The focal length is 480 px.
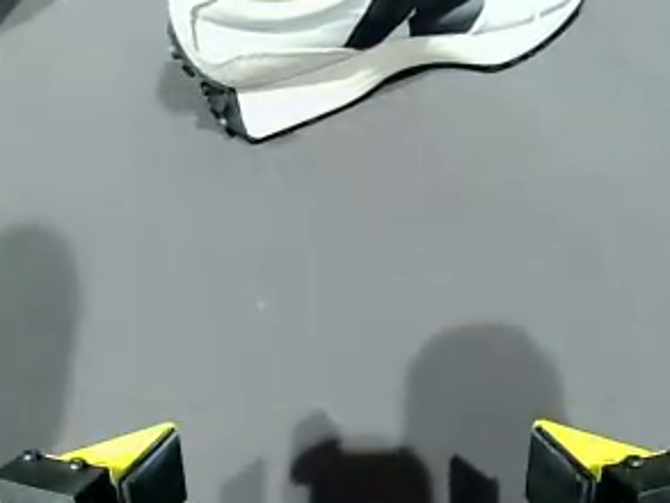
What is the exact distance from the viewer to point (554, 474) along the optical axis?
0.099 meters

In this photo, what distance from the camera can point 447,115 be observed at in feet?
0.887

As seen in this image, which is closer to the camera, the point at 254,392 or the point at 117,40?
the point at 254,392

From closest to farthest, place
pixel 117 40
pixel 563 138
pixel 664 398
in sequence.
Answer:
pixel 664 398 < pixel 563 138 < pixel 117 40

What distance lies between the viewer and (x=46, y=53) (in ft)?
1.175

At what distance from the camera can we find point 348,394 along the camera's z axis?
0.721 ft

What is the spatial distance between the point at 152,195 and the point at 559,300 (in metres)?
0.236

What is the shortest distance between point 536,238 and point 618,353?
73 mm

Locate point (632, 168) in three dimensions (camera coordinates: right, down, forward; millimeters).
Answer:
(172, -50, 242)

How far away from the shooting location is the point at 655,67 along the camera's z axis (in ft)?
0.876

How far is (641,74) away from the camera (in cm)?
26.6

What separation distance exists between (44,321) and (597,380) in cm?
31.0

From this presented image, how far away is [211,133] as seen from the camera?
289 mm

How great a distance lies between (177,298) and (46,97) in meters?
0.230

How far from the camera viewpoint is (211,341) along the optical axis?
239 mm

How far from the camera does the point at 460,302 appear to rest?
22.9cm

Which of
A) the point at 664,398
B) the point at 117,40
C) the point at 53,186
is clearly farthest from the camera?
the point at 117,40

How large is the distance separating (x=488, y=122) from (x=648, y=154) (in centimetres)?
10.2

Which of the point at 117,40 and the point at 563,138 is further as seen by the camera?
the point at 117,40

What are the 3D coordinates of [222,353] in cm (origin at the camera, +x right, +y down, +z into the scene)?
(-5.6, 5.1, 23.5)

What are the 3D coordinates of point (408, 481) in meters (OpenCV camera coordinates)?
(0.032, 0.104, 0.200)

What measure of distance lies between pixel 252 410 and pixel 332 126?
16.4 cm

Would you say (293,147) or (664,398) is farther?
(293,147)
